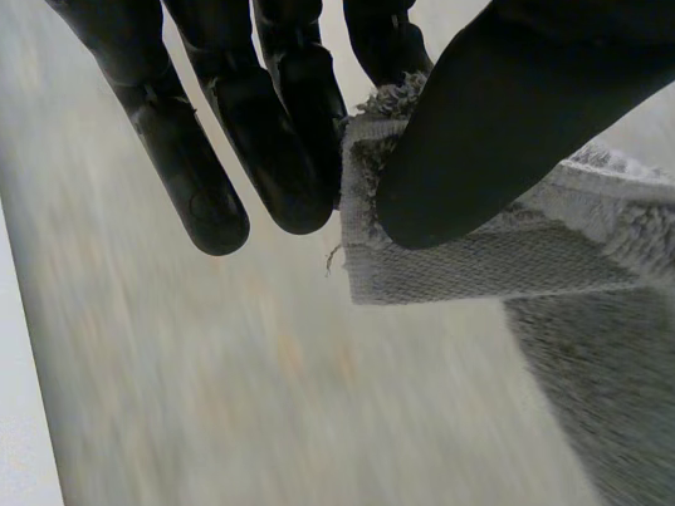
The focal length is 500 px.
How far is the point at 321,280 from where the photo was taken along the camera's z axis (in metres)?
0.574

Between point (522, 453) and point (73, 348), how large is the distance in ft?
1.673

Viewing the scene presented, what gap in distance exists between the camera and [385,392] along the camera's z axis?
0.542 m

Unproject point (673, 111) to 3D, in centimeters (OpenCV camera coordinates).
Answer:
(43.6, -18.5, 61.2)

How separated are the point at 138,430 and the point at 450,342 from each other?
354 mm

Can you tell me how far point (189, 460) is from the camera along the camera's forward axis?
53.5cm

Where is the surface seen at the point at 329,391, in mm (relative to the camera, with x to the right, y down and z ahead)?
(-8, 151, 544)

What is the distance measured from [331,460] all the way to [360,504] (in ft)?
0.172

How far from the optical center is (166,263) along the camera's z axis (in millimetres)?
590

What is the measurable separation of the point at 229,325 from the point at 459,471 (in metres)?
0.295

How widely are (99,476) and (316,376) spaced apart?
0.250 m

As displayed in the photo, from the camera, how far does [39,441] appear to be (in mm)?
520

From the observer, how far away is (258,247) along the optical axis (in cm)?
58.6

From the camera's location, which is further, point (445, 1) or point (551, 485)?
point (445, 1)

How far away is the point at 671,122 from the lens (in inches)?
23.94

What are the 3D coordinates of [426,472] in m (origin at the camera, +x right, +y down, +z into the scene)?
(0.094, 0.232, 0.521)

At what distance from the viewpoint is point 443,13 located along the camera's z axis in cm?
70.3

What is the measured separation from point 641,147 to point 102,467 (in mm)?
733

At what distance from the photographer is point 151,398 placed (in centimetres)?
55.3
